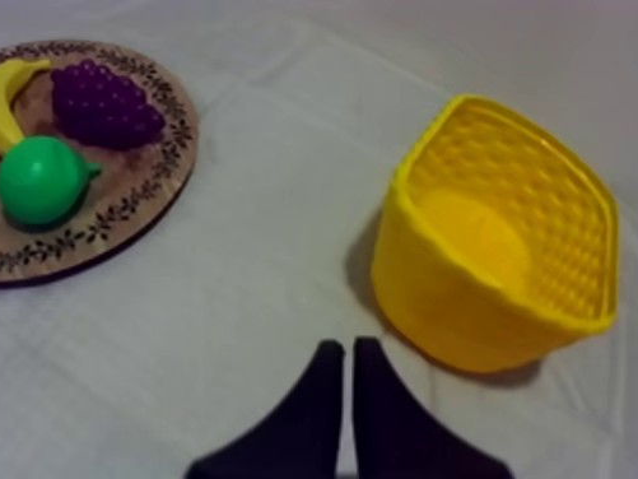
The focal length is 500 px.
Which one is more distant from the lens: the yellow basket at pixel (436, 292) or the spot at pixel (439, 108)?
the spot at pixel (439, 108)

How far is the yellow basket at pixel (436, 292) to the spot at pixel (163, 158)?
about 24 centimeters

Give the depth of the spot at pixel (18, 147) relative to the camera.
about 29 centimeters

Work out how far the spot at pixel (461, 389) is from the camera's viewpoint.
about 34 centimeters

What's the z-distance of the spot at pixel (110, 242) from the camera?
about 32 centimeters

